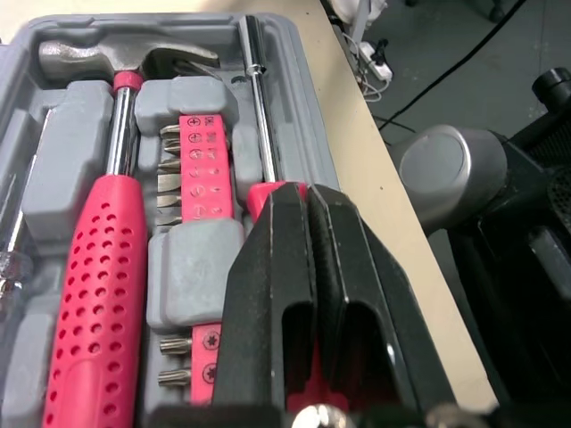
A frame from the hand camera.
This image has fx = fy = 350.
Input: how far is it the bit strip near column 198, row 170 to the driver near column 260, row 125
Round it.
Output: Around 3 centimetres
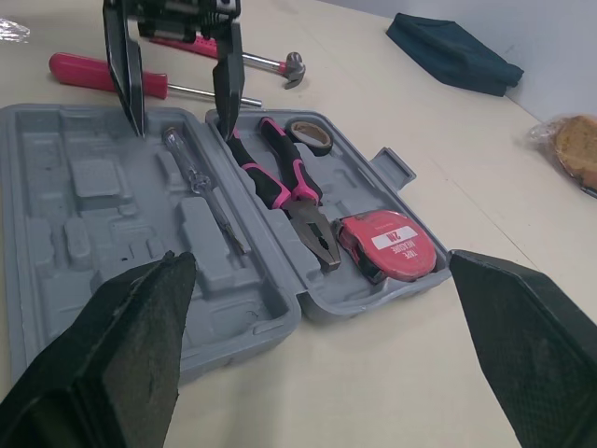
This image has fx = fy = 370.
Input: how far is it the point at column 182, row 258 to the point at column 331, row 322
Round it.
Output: Around 14 centimetres
